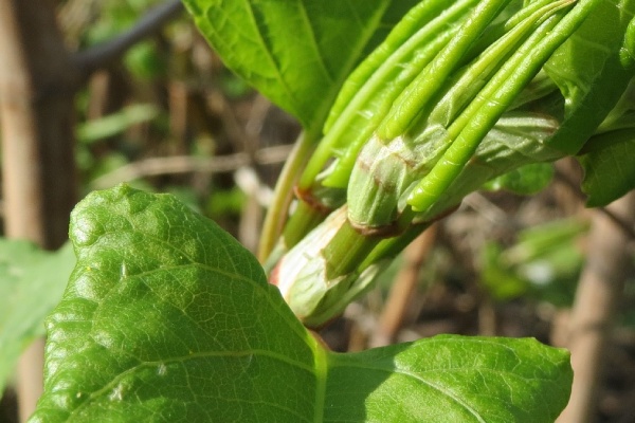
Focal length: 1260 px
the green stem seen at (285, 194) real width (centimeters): 0.3
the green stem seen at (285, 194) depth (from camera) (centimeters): 19.5
